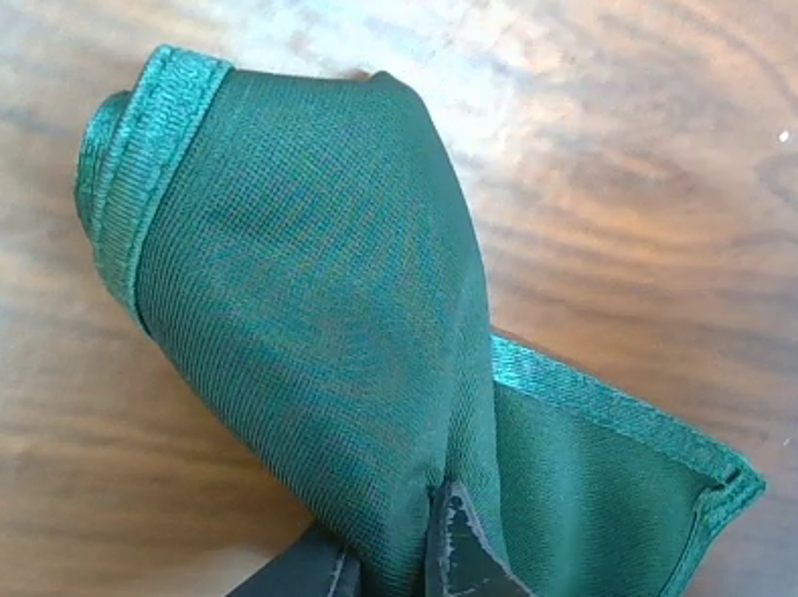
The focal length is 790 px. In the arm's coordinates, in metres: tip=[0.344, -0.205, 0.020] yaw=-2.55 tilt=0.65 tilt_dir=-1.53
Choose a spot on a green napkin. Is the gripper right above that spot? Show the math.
Green napkin: at (276, 221)
Where the gripper would land: (391, 483)
Offset right in the image ≈ -0.023 m
Offset up in the image ≈ 0.054 m
Image right, in the arm's axes = (cos(yaw), sin(yaw)) = (cos(-2.55), sin(-2.55)) = (-0.830, -0.558)
Image up, in the arm's axes = (-sin(yaw), cos(yaw)) = (0.558, -0.830)
Move = offset right * image right + offset up * image up = -0.023 * (-0.830, -0.558) + 0.054 * (0.558, -0.830) = (0.049, -0.032) m
Goal = tip + move = (0.344, -0.205) + (0.049, -0.032) = (0.393, -0.237) m
Length of the move = sqrt(0.049^2 + (-0.032)^2) = 0.059 m
Lined up (within 0.02 m)? 0.059 >= 0.02, so no
